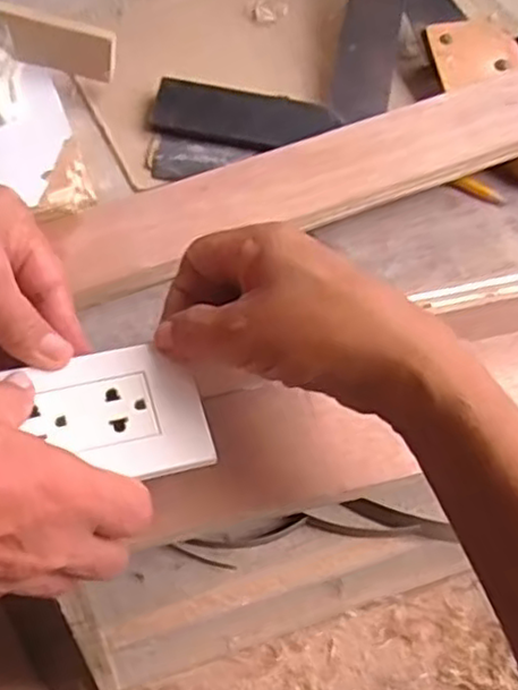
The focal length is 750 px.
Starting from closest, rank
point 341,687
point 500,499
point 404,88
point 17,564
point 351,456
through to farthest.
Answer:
point 17,564, point 500,499, point 351,456, point 404,88, point 341,687

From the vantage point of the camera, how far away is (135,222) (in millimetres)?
472

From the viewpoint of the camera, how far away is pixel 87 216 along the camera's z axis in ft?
1.559

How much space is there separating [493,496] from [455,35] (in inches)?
16.31

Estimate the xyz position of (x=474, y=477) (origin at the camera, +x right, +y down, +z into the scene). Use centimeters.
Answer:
(8.7, 5.5, 31.0)

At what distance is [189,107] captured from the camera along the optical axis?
0.553 metres

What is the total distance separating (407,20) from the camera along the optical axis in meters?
0.604

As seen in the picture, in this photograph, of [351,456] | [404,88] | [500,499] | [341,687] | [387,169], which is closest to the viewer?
[500,499]

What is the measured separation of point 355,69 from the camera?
22.79 inches

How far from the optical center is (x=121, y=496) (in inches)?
12.05

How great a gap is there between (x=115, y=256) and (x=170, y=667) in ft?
1.669

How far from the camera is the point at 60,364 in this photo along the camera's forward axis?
368mm

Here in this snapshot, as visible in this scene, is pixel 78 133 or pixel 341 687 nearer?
pixel 78 133

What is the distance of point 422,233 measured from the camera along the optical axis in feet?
1.730

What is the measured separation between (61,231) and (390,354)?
9.86 inches

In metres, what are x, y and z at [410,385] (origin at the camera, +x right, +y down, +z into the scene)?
(0.060, 0.017, 0.306)

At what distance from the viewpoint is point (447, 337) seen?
314 mm

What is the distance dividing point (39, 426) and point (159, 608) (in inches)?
12.27

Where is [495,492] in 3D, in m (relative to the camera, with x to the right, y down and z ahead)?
(0.094, 0.060, 0.305)

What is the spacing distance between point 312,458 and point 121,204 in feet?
0.673

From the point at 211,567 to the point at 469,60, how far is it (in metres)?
0.438

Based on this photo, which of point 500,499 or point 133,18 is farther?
point 133,18

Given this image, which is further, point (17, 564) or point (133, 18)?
point (133, 18)
